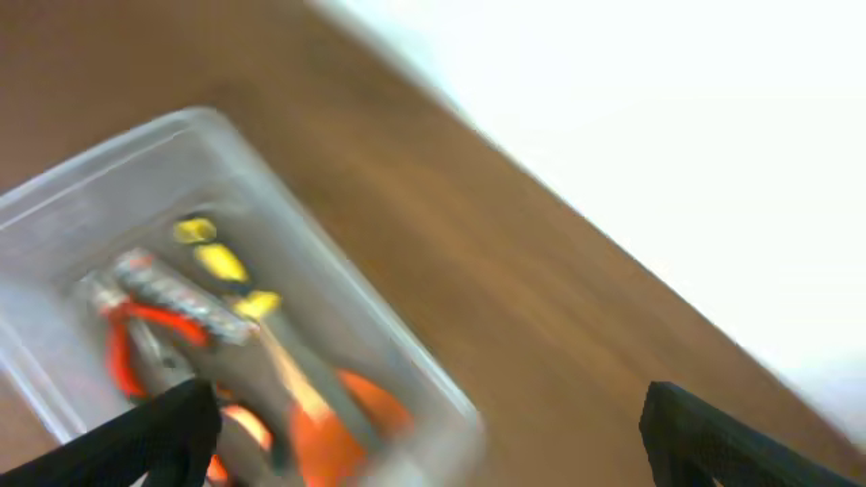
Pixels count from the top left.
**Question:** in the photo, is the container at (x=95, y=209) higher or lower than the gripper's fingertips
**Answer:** Higher.

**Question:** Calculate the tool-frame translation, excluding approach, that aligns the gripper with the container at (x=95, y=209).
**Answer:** Left 29 cm, down 6 cm.

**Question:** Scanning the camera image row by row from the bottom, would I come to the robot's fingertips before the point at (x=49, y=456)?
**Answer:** No.

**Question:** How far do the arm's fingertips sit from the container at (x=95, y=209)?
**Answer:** Approximately 40 cm.

